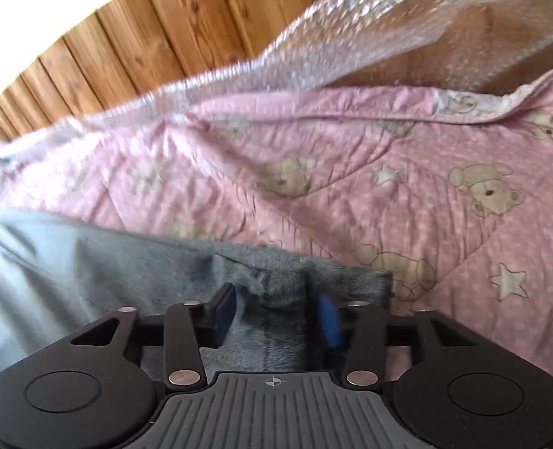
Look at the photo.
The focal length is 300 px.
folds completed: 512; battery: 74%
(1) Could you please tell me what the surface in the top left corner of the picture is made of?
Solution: Wooden planks
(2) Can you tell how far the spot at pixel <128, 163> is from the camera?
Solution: 35.6 centimeters
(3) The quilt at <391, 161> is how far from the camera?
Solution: 23.7 centimeters
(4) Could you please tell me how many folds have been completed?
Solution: 512 folds
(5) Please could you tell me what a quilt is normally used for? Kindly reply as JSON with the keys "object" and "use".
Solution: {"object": "quilt", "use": "keeping someone warm in bed"}
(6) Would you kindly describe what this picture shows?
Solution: A black gripper is in front of a folded grey cloth lying on a pink quilt patterned with bears and stars, with clear plastic wrap and wooden planks behind.
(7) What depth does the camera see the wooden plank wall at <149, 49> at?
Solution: 32.5 centimeters
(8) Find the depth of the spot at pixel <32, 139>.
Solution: 46.9 centimeters
